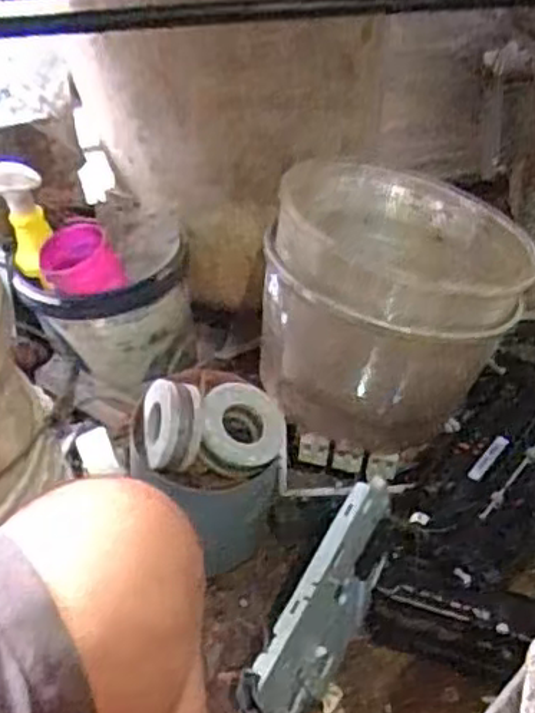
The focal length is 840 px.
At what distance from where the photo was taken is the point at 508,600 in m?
0.873

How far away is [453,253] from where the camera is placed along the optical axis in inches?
43.31

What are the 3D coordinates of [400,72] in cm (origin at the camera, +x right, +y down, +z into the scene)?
(22.2, -45.1, 145.4)

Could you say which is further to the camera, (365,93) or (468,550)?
(365,93)

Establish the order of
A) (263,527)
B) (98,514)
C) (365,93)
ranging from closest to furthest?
(98,514) → (263,527) → (365,93)

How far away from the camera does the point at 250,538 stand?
3.230ft

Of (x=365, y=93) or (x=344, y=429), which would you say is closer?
(x=344, y=429)

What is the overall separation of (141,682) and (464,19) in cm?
113.4

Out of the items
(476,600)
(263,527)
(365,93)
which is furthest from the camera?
(365,93)

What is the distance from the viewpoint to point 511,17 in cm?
129.4

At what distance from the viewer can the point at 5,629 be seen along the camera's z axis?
16.88 inches

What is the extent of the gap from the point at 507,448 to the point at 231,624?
37.5 cm

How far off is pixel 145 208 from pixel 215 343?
14.01 inches

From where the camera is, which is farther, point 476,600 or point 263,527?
point 263,527

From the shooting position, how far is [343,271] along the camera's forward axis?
2.886 feet

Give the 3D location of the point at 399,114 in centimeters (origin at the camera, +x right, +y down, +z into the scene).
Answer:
(23.7, -41.4, 155.6)

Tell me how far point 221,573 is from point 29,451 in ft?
1.405

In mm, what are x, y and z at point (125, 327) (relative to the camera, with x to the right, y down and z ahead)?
(-180, -30, 1119)

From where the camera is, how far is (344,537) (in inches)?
31.41

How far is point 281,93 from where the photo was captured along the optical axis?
1.088 meters

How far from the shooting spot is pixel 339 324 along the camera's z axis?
2.921 feet

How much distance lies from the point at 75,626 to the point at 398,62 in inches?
47.34

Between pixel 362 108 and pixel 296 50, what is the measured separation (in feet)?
0.612
